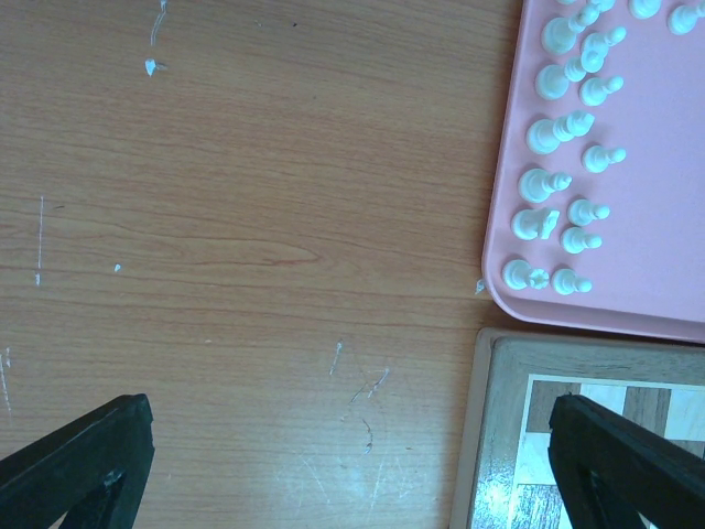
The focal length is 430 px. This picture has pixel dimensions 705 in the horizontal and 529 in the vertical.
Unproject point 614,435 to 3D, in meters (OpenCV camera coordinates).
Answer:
(0.045, 0.029, 0.072)

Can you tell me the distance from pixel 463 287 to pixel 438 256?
24 mm

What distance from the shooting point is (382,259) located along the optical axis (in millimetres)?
249

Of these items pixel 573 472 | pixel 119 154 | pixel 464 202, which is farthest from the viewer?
pixel 464 202

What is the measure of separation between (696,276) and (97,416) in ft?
1.095

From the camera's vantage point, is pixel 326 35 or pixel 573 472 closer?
pixel 573 472

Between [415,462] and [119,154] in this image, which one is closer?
[119,154]

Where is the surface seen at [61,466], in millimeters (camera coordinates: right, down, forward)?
(-44, 31, 66)

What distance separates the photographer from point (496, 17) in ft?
0.809

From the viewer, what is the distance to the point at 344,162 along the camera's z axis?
24.2 cm

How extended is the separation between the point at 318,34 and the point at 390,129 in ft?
0.211

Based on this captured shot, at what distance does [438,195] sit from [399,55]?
0.268 ft

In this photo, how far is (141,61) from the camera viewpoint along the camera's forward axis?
8.80 inches

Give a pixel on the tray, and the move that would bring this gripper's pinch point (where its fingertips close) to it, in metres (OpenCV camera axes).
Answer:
[661,276], offset (0.198, -0.028, 0.175)

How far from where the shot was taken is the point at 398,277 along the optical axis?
0.825ft

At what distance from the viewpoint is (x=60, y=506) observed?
0.066m

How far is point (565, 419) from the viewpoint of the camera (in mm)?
88

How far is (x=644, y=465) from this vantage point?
0.214ft
